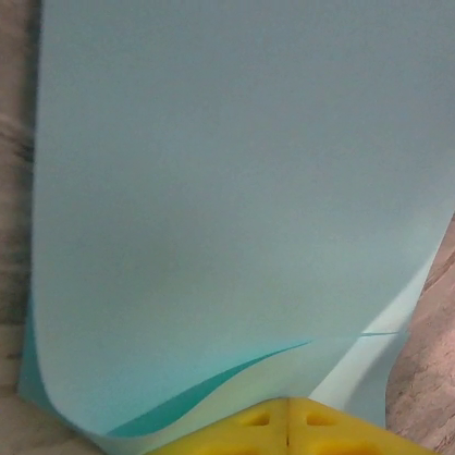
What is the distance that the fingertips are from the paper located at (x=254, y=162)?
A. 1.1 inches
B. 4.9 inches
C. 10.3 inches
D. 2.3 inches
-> D
